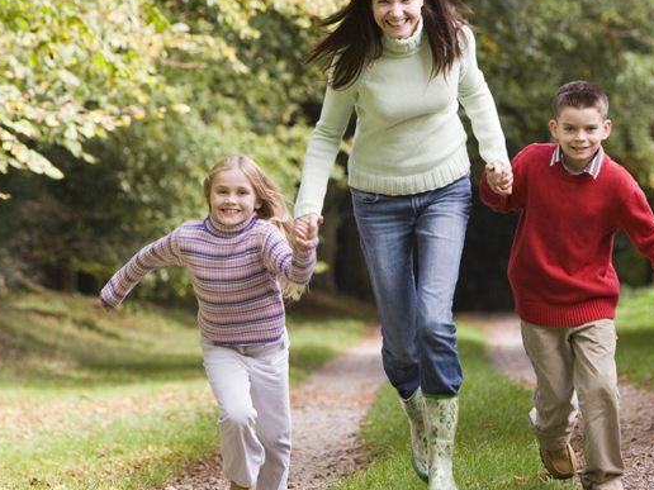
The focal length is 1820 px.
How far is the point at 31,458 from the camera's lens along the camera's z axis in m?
12.2

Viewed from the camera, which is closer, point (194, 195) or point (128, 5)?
point (128, 5)

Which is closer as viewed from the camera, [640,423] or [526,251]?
[526,251]

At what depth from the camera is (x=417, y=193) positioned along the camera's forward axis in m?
7.85

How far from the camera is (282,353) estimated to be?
316 inches

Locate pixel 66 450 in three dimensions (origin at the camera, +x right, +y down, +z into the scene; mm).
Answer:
(-1849, 1457, 12897)

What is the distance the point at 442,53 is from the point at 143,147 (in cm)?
2024

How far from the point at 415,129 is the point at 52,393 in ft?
44.1

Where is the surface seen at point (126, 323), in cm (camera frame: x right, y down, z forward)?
(-445, 174, 4025)

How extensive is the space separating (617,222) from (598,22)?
28.5 m

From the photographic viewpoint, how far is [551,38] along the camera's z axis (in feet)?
104

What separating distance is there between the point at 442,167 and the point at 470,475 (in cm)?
175

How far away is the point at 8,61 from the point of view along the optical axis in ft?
53.3

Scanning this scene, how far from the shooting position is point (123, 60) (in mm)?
15369

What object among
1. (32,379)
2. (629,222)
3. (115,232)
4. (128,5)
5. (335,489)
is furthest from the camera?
(115,232)

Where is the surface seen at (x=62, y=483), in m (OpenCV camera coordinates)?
(-1.53, 1.38, 10.53)

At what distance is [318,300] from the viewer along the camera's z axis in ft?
174

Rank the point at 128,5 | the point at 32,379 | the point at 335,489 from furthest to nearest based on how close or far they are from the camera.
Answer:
the point at 32,379
the point at 128,5
the point at 335,489

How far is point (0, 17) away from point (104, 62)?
3.23 ft

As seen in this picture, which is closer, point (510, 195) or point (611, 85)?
point (510, 195)

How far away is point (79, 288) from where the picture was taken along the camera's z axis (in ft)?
161

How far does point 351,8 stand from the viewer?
309 inches

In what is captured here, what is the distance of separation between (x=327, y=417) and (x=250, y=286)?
908cm
